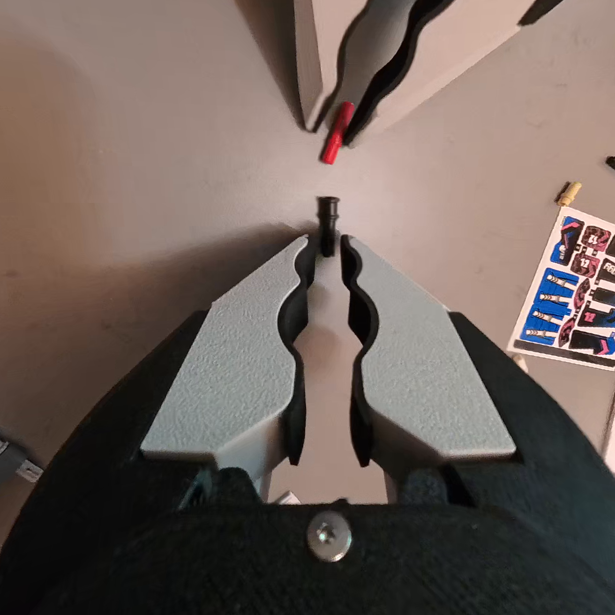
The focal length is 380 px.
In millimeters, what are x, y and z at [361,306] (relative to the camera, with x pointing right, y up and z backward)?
(15, 1, -101)

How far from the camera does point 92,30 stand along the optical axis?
0.115 metres

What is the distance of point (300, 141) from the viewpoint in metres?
0.140

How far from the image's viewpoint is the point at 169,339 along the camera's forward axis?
0.291 ft

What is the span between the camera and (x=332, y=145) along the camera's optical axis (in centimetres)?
14.0

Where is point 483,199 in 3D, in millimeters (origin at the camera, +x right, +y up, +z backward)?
(82, 51, -166)

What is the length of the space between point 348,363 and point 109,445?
0.397 feet

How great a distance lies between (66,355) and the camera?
14.7cm

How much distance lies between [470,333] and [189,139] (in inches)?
4.45

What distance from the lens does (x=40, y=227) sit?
131mm

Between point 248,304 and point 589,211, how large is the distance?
0.188 meters

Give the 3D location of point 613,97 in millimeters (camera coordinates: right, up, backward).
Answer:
(148, 101, -165)

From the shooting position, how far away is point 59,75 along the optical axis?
0.386ft

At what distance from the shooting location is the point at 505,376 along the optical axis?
0.077 m

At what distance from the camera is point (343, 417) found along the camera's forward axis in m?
0.186

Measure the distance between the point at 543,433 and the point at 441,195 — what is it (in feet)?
0.396

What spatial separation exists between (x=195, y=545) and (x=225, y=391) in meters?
0.028
